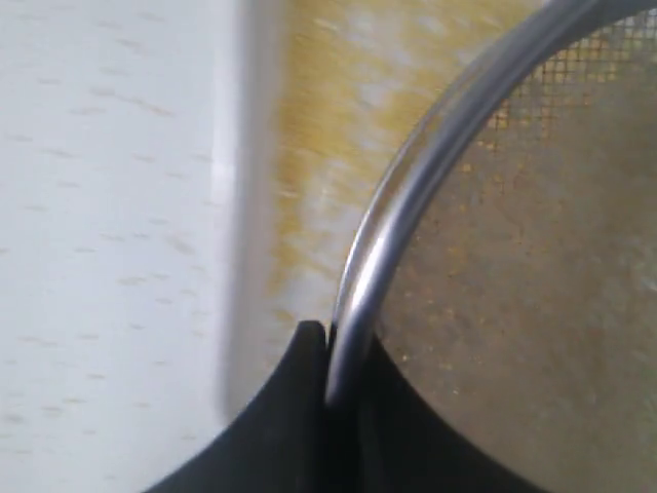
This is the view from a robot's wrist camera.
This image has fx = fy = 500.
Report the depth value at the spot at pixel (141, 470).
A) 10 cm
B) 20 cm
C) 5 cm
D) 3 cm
B
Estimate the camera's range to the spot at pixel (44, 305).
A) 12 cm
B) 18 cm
B
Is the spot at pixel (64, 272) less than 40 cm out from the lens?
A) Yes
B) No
A
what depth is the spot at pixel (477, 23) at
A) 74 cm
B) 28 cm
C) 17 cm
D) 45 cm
C
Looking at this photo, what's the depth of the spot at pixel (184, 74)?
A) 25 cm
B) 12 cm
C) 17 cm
C
